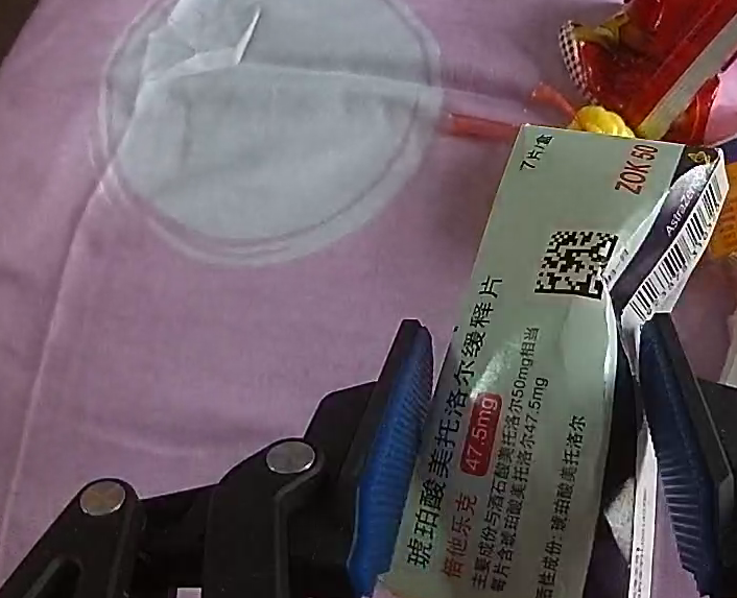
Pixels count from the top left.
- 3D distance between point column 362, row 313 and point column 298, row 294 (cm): 2.6
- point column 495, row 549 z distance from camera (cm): 9.6
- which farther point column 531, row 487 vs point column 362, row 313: point column 362, row 313
